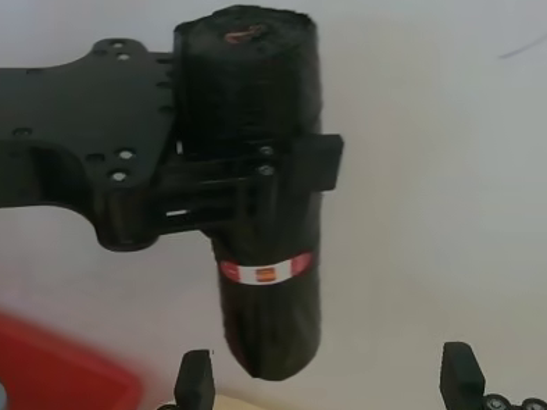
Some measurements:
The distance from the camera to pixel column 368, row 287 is 33.1 cm.
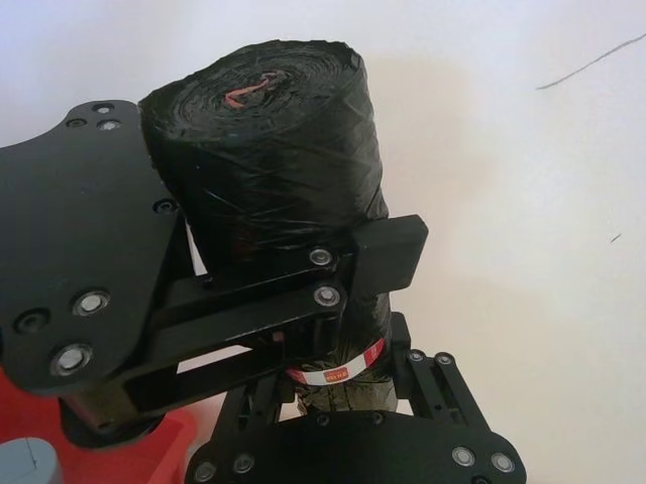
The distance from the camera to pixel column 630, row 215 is 18.8 cm.
